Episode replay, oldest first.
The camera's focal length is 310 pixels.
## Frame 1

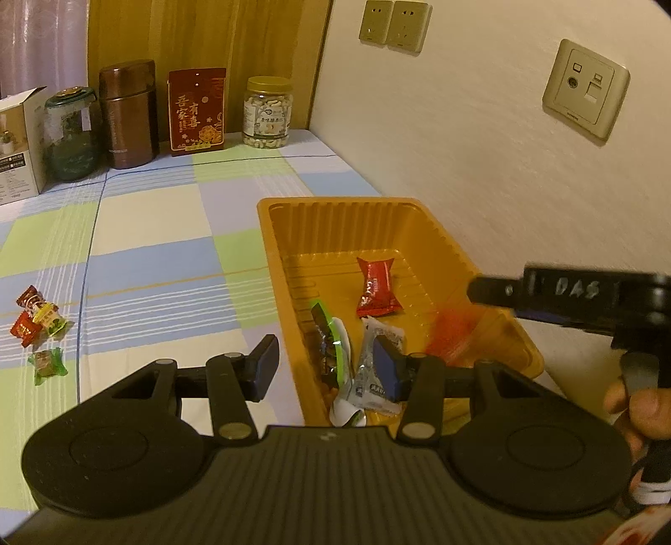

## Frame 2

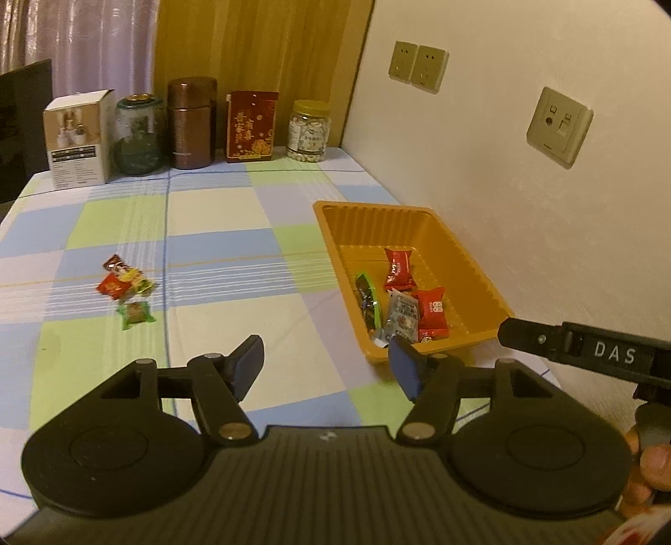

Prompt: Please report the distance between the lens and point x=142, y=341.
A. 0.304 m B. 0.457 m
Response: A

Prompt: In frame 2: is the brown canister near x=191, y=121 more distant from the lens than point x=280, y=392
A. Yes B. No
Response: A

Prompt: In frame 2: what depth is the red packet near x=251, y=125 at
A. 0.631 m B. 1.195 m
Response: A

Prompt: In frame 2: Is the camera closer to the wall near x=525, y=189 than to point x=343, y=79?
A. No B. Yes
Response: B

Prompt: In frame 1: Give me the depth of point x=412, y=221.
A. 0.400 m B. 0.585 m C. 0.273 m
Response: A

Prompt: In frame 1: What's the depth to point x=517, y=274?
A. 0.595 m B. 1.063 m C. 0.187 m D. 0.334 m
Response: D

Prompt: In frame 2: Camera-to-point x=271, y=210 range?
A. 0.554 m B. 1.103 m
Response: A

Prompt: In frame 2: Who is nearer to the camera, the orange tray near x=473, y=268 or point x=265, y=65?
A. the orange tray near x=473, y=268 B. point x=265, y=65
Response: A

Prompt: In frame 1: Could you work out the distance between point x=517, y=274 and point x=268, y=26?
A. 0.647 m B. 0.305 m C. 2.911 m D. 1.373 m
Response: A

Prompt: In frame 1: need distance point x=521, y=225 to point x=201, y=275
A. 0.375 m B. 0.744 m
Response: A

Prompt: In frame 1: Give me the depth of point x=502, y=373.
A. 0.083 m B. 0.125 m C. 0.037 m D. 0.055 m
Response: A

